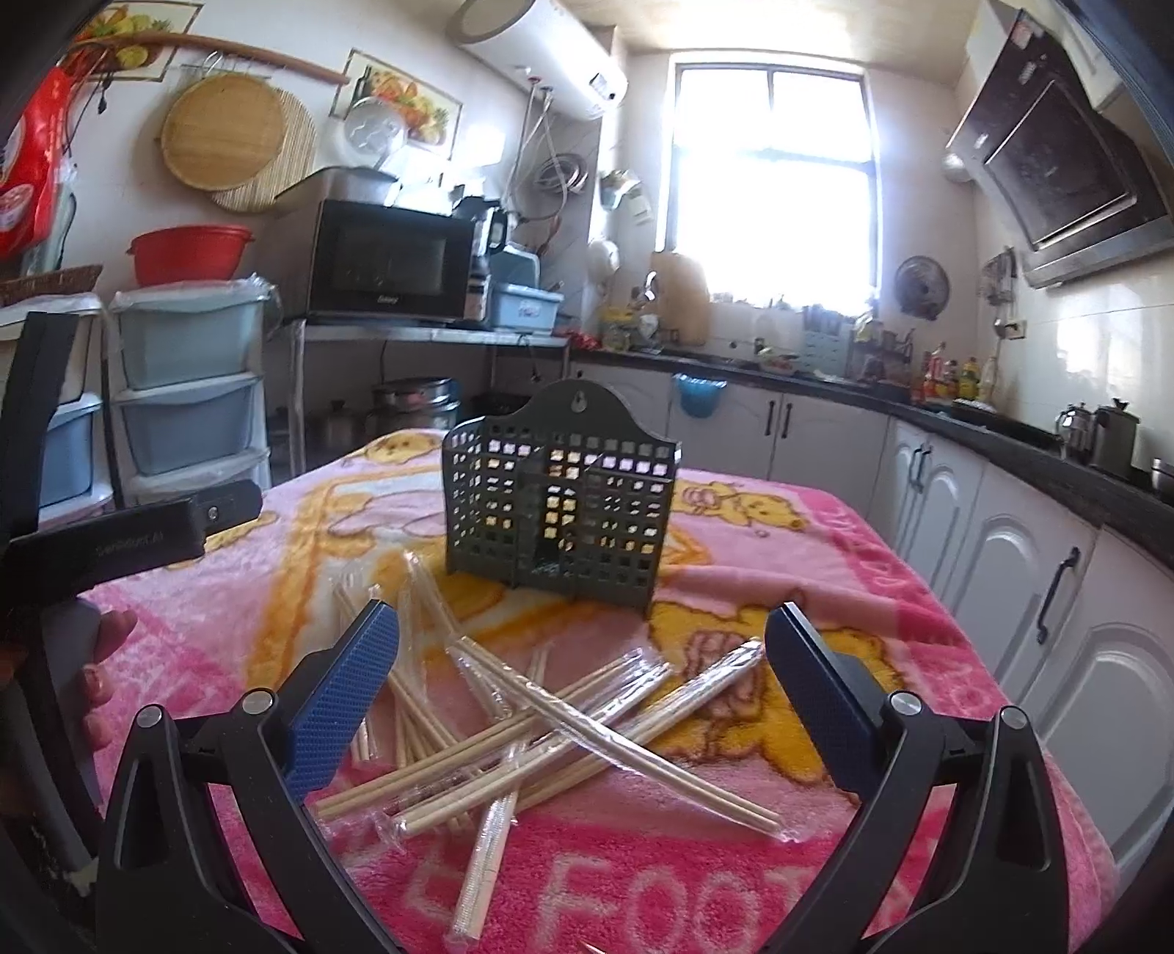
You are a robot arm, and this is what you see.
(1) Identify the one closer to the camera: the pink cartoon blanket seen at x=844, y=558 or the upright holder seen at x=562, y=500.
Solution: upright holder
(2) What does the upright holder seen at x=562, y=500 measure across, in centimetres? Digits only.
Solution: 17.3
